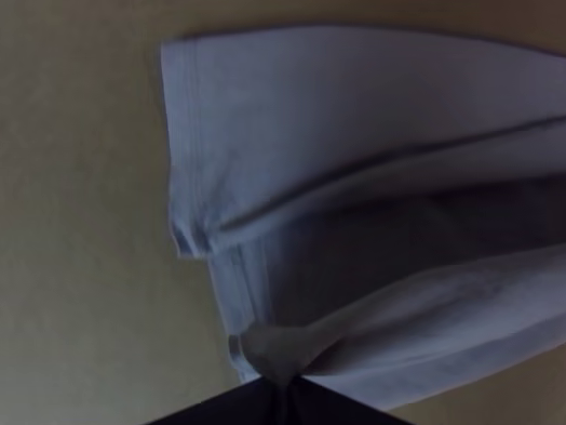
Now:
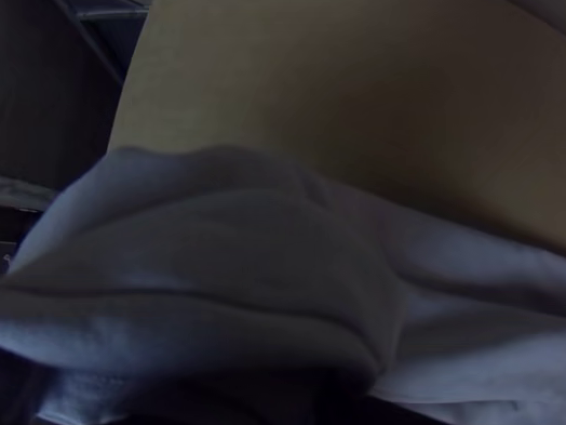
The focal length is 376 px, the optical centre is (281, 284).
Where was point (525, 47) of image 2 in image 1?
out of view
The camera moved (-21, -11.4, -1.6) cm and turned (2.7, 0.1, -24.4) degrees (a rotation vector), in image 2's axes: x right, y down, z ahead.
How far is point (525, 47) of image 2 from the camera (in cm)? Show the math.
Same point in image 1: out of view, so can't triangulate
Estimated depth ≈ 19.2 cm
